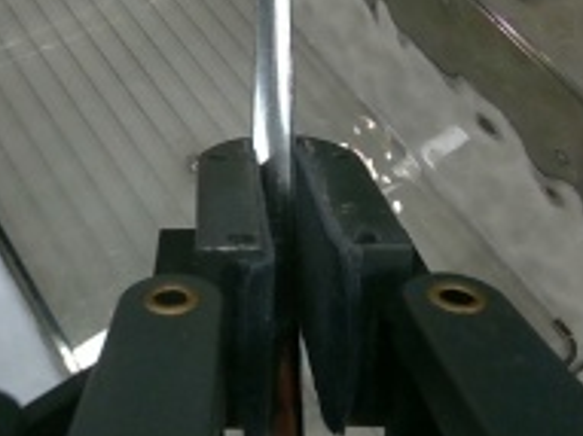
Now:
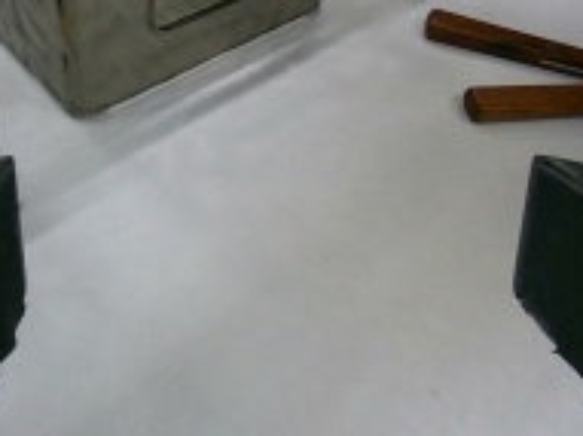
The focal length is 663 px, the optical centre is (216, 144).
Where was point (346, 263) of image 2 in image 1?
out of view
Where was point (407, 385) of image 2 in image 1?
out of view
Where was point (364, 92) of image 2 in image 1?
out of view
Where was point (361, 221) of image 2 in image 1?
out of view
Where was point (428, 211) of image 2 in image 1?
out of view
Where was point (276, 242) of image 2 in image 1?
out of view
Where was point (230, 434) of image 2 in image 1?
out of view
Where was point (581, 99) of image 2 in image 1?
out of view
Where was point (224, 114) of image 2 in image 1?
out of view
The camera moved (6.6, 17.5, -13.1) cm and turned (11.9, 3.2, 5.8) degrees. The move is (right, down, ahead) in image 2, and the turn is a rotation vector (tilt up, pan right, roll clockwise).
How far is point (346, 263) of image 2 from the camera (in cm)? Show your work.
Match in image 1: out of view, so can't triangulate
Estimated depth ≈ 23.5 cm
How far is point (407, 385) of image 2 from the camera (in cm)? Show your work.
Match in image 1: out of view, so can't triangulate
Estimated depth ≈ 20.6 cm
